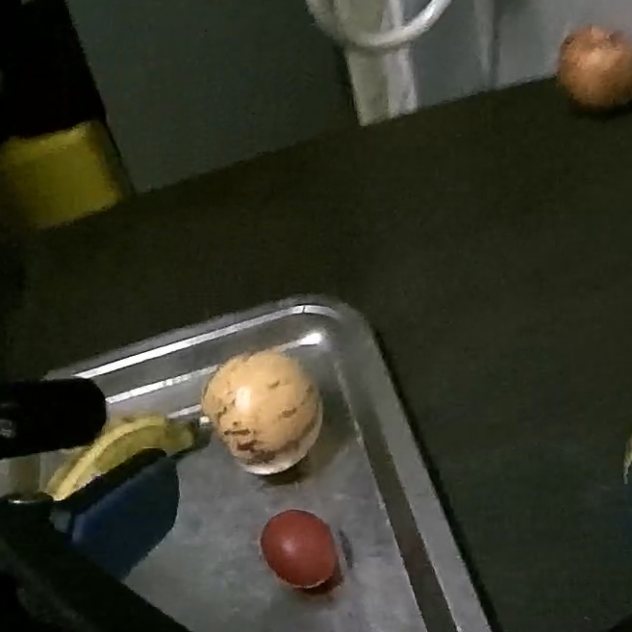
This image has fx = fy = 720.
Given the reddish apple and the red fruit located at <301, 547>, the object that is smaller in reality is the red fruit.
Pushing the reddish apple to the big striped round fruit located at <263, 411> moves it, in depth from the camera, closer
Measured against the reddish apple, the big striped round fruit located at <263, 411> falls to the left in the image.
